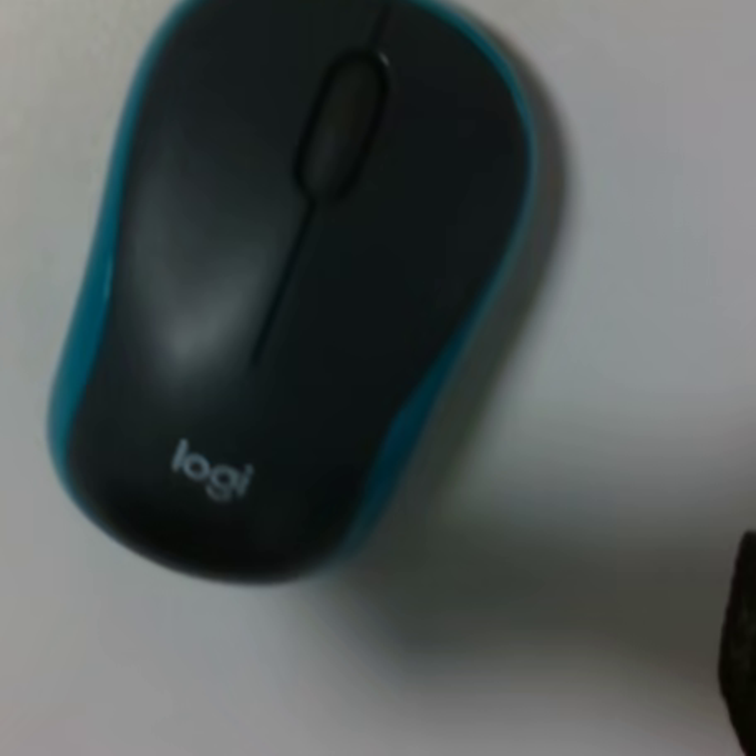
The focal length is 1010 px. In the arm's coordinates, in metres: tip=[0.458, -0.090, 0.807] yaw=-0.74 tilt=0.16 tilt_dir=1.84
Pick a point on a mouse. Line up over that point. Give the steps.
Mouse: pixel (310, 229)
Spot straight below the gripper: (334, 535)
Offset right in the image ≈ -0.004 m
Offset up in the image ≈ 0.041 m
Image right, in the arm's axes = (cos(yaw), sin(yaw)) = (cos(-0.74), sin(-0.74)) = (0.738, -0.674)
Image up, in the arm's axes = (-sin(yaw), cos(yaw)) = (0.674, 0.738)
Move = offset right * image right + offset up * image up = -0.004 * (0.738, -0.674) + 0.041 * (0.674, 0.738) = (0.025, 0.033) m
New position = tip + move = (0.458, -0.090) + (0.025, 0.033) = (0.483, -0.057) m
Distance to move = sqrt(0.025^2 + 0.033^2) = 0.041 m
Already lined up (within 0.02 m)? 0.041 >= 0.02, so no
